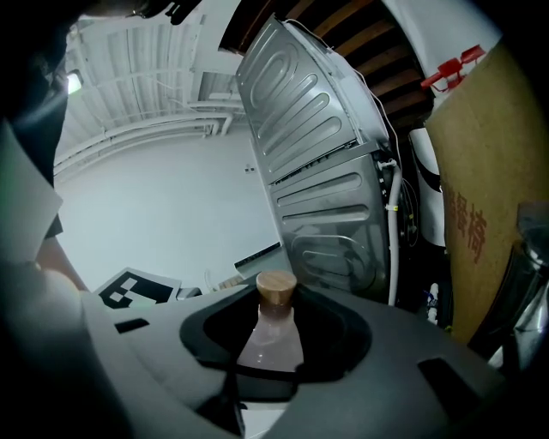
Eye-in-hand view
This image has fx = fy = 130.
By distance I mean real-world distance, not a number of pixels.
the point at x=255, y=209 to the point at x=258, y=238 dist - 493 millimeters
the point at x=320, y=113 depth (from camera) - 323 millimeters
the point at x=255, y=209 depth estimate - 2147 millimeters
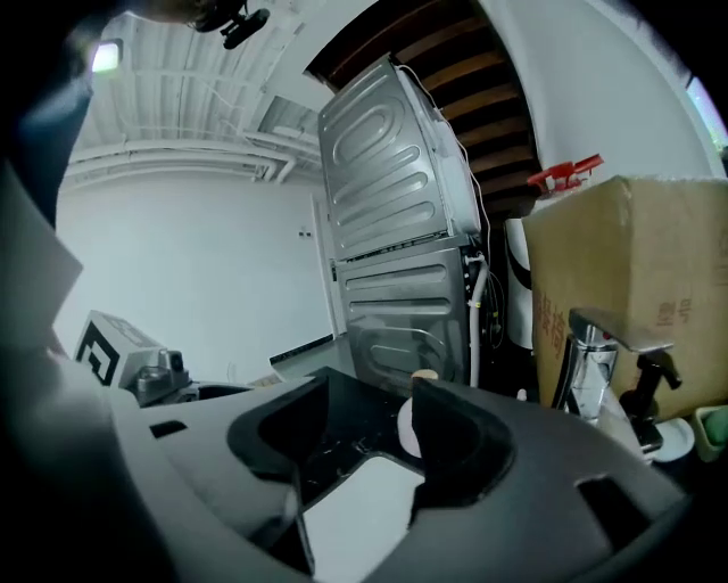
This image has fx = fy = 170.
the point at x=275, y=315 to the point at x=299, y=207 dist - 1416 millimeters
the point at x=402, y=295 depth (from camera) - 538 millimeters
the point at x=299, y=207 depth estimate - 2061 millimeters
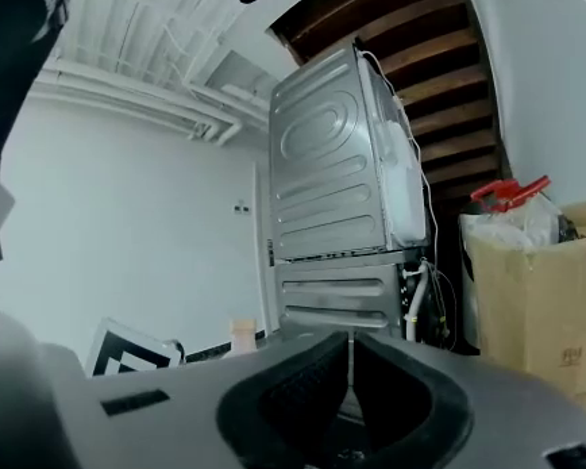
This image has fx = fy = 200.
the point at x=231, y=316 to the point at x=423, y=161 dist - 2390 millimeters
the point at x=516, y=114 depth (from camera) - 731 millimeters
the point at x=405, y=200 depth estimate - 496 millimeters
